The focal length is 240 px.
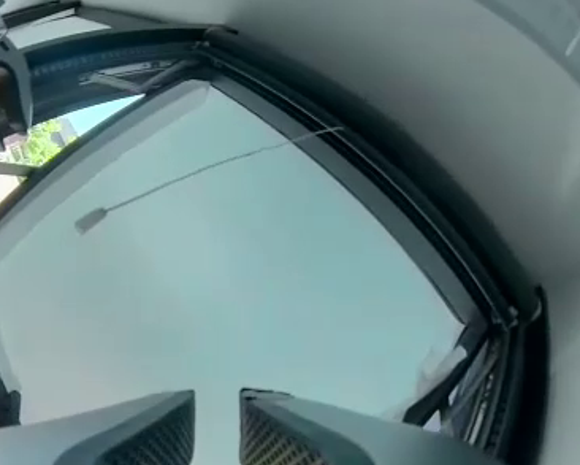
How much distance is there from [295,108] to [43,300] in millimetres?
576

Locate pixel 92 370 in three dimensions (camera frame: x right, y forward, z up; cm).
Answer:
(-28.8, 23.9, -20.6)

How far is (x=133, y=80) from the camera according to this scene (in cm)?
41.4

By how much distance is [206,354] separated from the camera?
0.295 meters

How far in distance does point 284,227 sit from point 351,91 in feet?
1.062

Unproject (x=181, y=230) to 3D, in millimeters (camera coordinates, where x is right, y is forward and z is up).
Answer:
(-178, 372, 7)

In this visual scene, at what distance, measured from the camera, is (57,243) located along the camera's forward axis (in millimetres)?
312

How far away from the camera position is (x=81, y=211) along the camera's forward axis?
34.9cm

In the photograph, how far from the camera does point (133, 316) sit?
293mm

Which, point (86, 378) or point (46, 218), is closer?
point (86, 378)

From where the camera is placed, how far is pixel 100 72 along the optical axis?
1.111 ft

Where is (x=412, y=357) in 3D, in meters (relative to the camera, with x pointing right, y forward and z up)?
(0.207, 0.355, -0.188)

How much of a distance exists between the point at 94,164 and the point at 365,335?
618 millimetres

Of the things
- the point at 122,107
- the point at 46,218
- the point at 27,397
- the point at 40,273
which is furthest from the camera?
the point at 122,107

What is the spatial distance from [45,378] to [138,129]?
0.549m

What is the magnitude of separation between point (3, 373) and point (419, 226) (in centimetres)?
76.6

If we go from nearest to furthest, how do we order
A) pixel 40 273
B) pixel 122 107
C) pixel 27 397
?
pixel 27 397
pixel 40 273
pixel 122 107

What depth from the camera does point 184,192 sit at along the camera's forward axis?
1.336 feet

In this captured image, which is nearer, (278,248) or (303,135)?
(278,248)

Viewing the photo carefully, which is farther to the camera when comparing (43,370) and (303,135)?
(303,135)

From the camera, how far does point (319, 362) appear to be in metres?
0.324

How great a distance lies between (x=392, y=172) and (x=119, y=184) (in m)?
0.474

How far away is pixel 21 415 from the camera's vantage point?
0.158 meters
